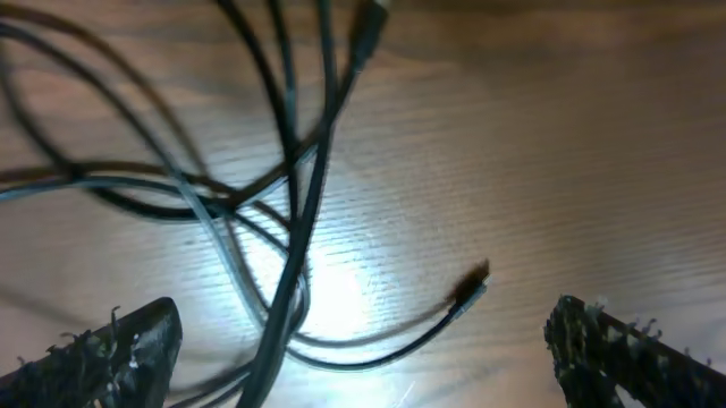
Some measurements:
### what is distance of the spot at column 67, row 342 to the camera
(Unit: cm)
Maybe 18.7 cm.

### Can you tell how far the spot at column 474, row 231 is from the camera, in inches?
7.7 in from the camera.

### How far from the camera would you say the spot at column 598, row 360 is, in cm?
Maybe 7.4 cm.

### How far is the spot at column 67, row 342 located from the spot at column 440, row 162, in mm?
About 210 mm apart.

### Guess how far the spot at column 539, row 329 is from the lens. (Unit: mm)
Around 226 mm.

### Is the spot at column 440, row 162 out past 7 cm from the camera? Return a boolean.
true

